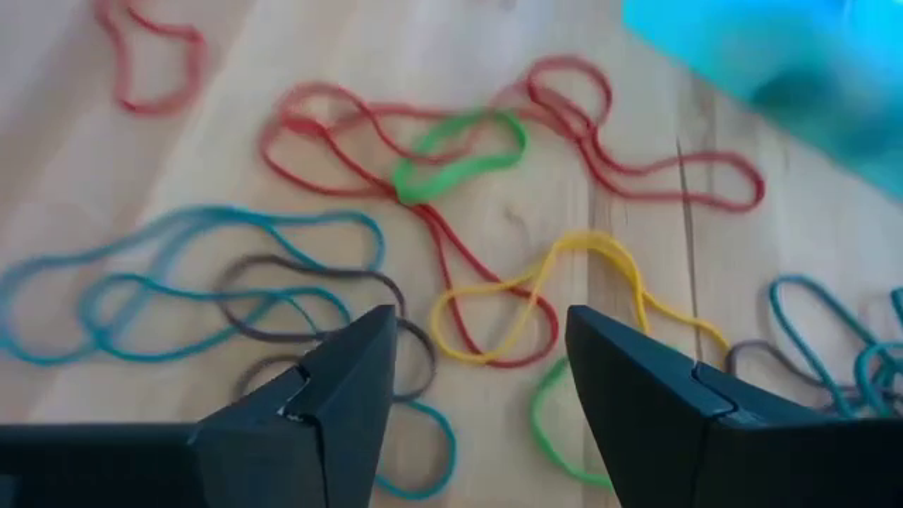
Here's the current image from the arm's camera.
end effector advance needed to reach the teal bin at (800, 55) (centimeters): 14
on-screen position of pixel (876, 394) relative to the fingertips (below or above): below
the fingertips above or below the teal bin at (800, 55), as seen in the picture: below
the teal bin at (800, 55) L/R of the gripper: right
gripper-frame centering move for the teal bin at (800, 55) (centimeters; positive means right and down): [15, -7]
